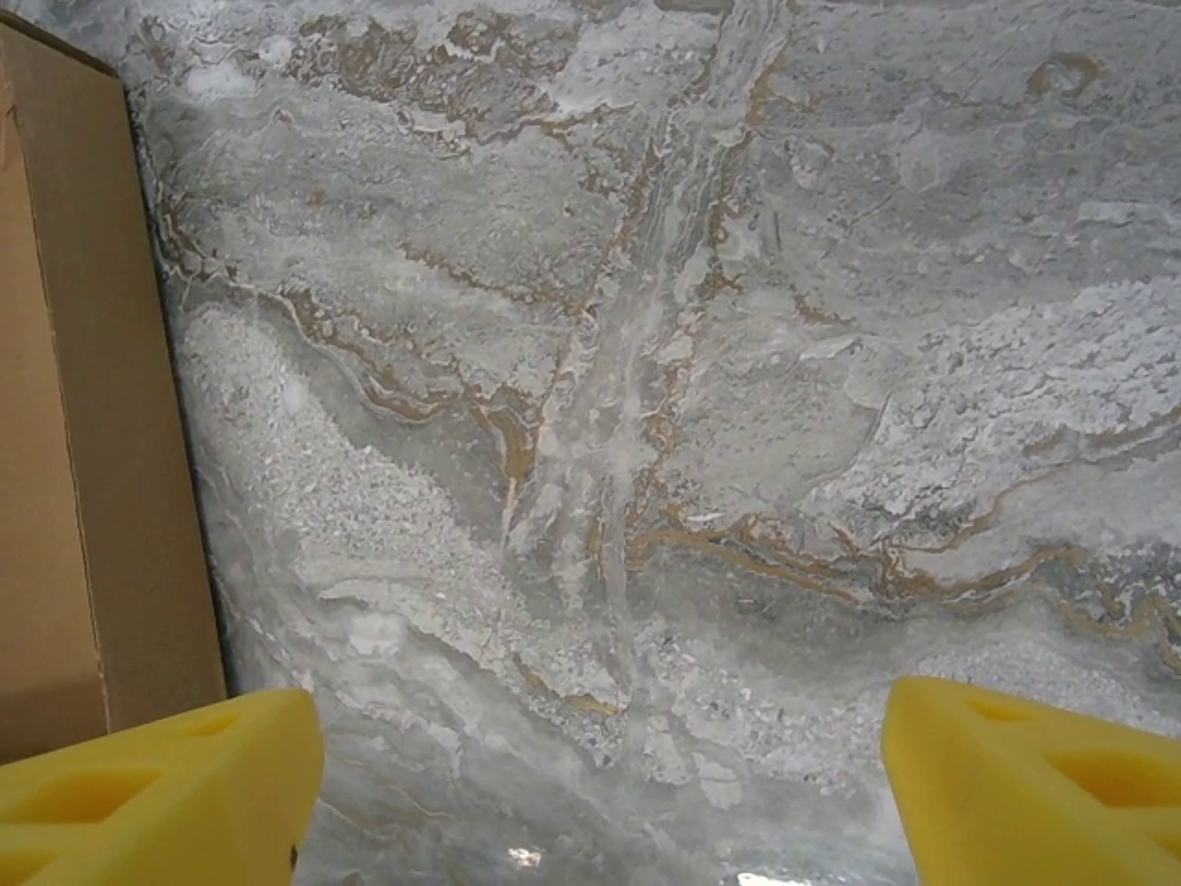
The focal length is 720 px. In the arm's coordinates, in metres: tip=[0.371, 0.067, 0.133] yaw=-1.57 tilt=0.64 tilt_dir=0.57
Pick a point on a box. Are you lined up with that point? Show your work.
Box: at (107, 628)
Where the gripper would land if lowered vertically: (757, 600)
Offset right in the image ≈ -0.205 m
Offset up in the image ≈ -0.010 m
Image right, in the arm's axes = (cos(yaw), sin(yaw)) = (cos(-1.57), sin(-1.57)) = (0.001, -1.000)
Image up, in the arm's axes = (-sin(yaw), cos(yaw)) = (1.000, 0.001)
Move = offset right × image right + offset up × image up = -0.205 × (0.001, -1.000) + (-0.010) × (1.000, 0.001) = (-0.010, 0.205) m
New position = tip + move = (0.371, 0.067) + (-0.010, 0.205) = (0.361, 0.272) m
Distance to move = √((-0.010)² + 0.205²) = 0.205 m
Lined up (within 0.02 m)? 0.205 ≥ 0.02, so no
